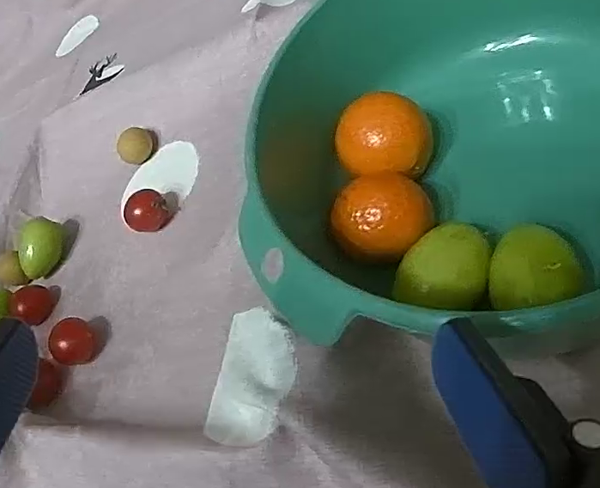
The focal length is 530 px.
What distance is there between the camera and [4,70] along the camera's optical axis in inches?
24.19

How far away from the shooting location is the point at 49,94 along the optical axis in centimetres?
52.0

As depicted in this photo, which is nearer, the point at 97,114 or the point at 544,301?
the point at 544,301

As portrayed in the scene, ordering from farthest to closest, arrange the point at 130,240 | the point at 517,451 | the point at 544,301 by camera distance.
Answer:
1. the point at 130,240
2. the point at 544,301
3. the point at 517,451

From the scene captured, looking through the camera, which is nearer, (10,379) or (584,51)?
(10,379)

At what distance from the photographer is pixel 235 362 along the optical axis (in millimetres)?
215

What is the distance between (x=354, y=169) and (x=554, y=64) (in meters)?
0.119

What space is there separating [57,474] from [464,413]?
0.690 ft

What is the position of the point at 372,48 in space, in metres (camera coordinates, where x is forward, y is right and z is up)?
(0.254, 0.038, 0.098)

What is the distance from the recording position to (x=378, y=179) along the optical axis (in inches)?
8.48

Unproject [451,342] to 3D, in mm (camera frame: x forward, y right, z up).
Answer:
(109, 33, -22)

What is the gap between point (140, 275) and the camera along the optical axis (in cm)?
30.9

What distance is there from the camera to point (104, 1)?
0.580 metres

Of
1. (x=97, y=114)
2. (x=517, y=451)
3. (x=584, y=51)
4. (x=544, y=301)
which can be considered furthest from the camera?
(x=97, y=114)

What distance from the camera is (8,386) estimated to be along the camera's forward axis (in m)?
0.093

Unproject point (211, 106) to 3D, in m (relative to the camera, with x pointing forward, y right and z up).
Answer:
(0.355, -0.061, 0.096)

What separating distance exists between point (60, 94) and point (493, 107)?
447mm

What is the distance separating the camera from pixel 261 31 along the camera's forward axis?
0.337 meters

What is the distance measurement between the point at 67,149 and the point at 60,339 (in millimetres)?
194

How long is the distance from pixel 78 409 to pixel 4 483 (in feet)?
0.207

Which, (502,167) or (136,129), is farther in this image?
(136,129)

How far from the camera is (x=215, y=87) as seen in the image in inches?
13.98

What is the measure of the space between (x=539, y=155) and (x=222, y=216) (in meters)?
0.168
